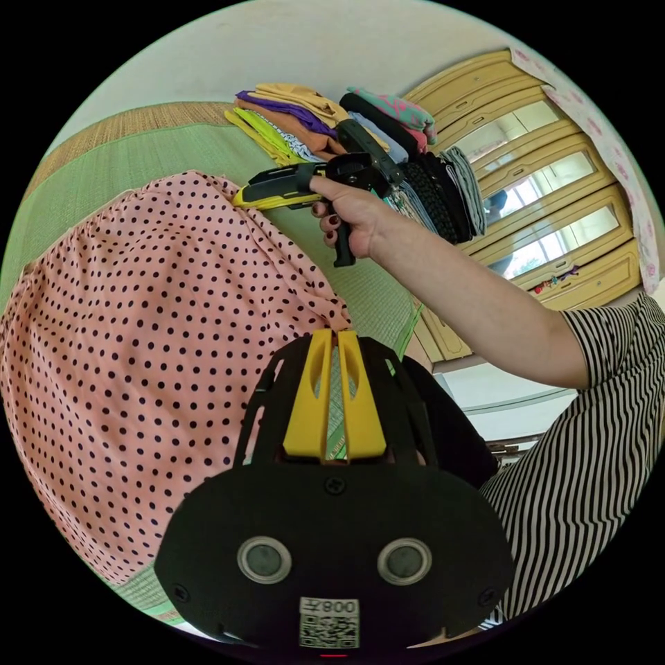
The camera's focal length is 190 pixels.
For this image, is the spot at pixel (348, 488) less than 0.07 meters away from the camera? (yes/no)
Yes.

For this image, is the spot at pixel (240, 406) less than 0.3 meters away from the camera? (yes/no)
Yes.

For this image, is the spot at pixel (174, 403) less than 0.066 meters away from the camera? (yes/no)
No.

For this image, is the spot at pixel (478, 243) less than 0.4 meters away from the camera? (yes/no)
No.

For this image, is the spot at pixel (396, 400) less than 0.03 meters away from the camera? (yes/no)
No.

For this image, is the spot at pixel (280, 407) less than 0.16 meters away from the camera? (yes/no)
Yes.

